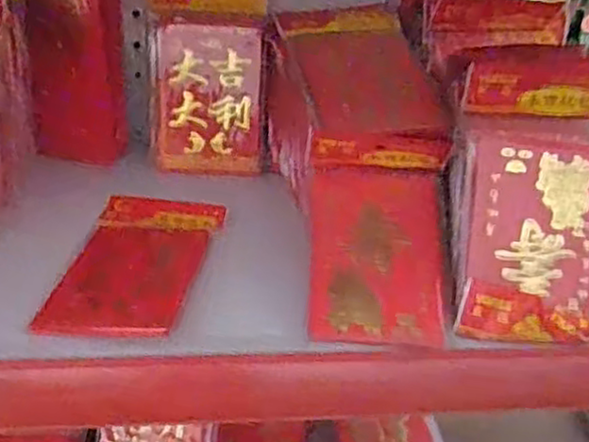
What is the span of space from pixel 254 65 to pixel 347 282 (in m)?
0.212

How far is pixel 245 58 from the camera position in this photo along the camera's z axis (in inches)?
21.47

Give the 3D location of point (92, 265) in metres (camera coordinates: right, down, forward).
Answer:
(-0.126, 0.028, 0.437)

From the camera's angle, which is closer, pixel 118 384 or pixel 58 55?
pixel 118 384

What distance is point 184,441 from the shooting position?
1.939 ft

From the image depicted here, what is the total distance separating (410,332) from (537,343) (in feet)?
0.244

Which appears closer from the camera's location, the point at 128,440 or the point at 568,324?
the point at 568,324

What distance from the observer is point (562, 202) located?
419 mm

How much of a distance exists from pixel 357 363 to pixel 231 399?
0.078 m

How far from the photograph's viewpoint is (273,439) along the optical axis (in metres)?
0.657

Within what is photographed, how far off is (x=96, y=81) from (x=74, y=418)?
25.0cm

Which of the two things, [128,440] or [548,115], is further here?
[128,440]

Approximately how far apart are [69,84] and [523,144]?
31.5cm

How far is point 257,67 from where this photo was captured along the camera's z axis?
549mm

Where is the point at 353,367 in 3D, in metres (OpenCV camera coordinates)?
(0.034, 0.086, 0.413)

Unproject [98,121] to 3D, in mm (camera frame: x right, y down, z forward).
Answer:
(-146, -74, 530)

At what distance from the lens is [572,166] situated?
0.419m

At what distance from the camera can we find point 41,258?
0.498 meters

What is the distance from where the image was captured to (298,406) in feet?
1.377

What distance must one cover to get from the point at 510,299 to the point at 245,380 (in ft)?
0.528

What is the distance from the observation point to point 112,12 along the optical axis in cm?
52.0

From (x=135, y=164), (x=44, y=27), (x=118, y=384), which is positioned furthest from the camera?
(x=135, y=164)

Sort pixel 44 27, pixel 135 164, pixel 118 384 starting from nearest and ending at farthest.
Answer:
pixel 118 384, pixel 44 27, pixel 135 164
